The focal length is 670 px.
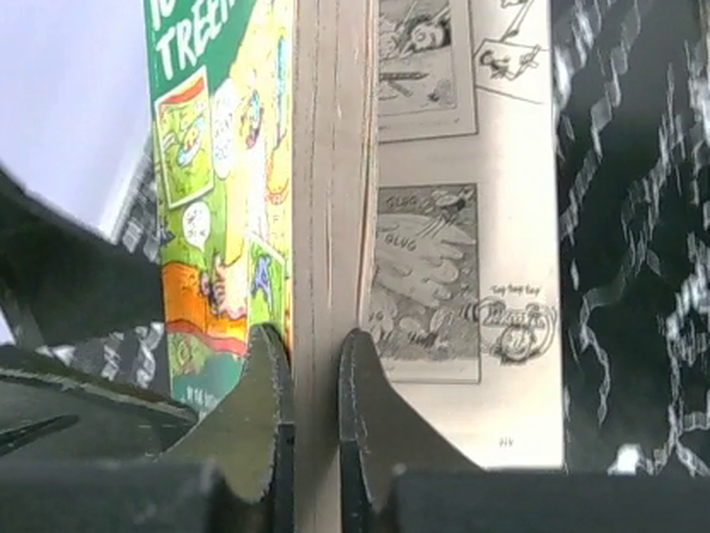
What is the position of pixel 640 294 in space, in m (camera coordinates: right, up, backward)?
(0.185, -0.018, -0.439)

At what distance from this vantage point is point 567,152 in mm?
483

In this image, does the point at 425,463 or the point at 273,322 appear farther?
the point at 273,322

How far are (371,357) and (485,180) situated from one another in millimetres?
82

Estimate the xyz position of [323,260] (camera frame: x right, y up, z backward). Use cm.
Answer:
(-0.7, 0.1, -13.7)

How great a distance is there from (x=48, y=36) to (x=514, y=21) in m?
0.614

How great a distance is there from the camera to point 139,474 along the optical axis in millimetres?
39

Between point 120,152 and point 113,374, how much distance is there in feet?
0.837

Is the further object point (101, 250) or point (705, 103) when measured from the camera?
point (705, 103)

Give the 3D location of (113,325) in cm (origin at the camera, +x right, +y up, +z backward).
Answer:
(-10.1, -2.5, -27.4)

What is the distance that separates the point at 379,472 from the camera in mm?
74

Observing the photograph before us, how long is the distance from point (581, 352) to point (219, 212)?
0.341 meters

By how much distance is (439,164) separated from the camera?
0.191 metres

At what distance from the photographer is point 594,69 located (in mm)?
485

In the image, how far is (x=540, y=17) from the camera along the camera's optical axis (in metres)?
0.188

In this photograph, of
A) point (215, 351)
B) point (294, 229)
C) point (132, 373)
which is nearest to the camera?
point (294, 229)

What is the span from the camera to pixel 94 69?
711 mm

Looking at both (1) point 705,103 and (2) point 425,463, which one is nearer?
(2) point 425,463

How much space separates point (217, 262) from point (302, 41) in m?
0.066

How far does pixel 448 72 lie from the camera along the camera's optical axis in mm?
191

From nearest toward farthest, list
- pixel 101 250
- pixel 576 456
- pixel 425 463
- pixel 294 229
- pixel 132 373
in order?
1. pixel 425 463
2. pixel 294 229
3. pixel 101 250
4. pixel 576 456
5. pixel 132 373

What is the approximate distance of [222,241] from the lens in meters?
0.171

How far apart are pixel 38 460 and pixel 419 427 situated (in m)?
0.133
